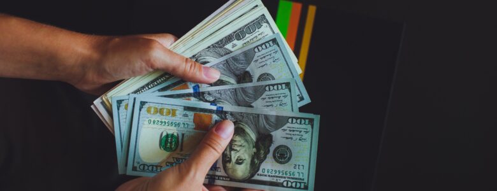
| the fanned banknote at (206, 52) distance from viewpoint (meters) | 0.445 |
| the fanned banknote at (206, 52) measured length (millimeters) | 155 |
